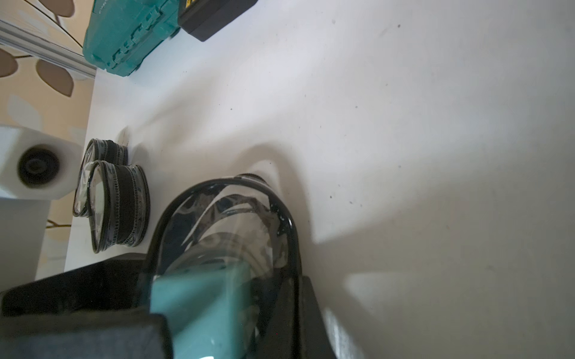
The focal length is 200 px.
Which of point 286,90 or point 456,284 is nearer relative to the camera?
point 456,284

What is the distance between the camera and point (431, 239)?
78 millimetres

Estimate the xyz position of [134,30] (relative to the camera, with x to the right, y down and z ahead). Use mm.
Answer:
(-192, -166, 244)

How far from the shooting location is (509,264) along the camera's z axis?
0.216 feet

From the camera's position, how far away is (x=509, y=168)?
0.224 feet

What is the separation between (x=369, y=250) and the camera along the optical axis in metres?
0.091

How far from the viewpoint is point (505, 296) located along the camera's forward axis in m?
0.066

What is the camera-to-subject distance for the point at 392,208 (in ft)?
0.286

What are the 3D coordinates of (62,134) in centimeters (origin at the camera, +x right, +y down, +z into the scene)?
(-59.2, -9.8, 51.7)

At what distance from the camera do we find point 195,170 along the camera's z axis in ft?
0.591

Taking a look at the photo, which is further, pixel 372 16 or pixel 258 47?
pixel 258 47

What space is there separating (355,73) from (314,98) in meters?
0.025

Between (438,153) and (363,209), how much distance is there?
37mm

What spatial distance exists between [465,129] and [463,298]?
0.058 metres

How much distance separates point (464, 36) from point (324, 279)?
0.379ft

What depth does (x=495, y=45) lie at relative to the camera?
7.4cm

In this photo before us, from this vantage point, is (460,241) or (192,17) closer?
(460,241)

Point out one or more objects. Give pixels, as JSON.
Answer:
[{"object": "teal plug adapter", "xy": [199, 298]}, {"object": "clear black-rimmed pouch", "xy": [224, 224]}]
